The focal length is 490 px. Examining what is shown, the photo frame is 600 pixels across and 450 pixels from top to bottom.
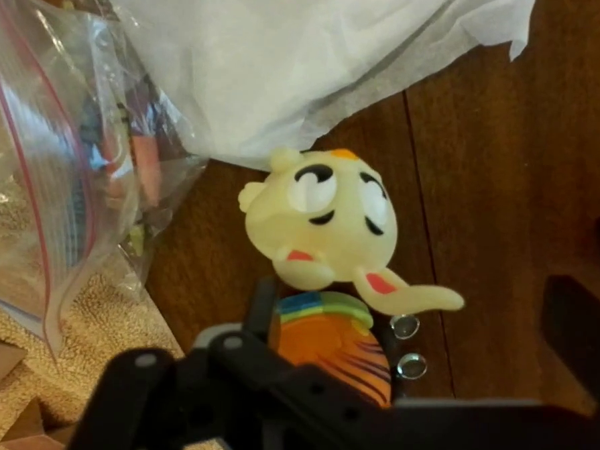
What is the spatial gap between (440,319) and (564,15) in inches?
7.17

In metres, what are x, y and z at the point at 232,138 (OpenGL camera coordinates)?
(-0.032, 0.042, -0.238)

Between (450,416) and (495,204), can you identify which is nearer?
(450,416)

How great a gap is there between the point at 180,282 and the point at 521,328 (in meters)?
0.216

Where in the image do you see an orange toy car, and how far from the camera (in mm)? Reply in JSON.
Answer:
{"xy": [324, 345], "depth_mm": 251}

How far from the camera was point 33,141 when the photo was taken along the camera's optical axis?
0.533ft

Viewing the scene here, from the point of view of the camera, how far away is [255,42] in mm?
231

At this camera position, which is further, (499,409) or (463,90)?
(463,90)

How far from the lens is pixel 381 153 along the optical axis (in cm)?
26.3

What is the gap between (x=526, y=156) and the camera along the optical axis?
270 mm

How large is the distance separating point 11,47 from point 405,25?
0.513 ft

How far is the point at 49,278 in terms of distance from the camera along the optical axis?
0.602 ft

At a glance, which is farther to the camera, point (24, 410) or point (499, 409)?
point (24, 410)

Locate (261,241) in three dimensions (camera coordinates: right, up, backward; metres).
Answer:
(-0.015, -0.006, -0.190)

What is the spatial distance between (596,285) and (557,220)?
58mm

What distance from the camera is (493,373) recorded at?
0.325 metres

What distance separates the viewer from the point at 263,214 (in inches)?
7.41

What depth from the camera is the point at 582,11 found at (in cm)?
24.2
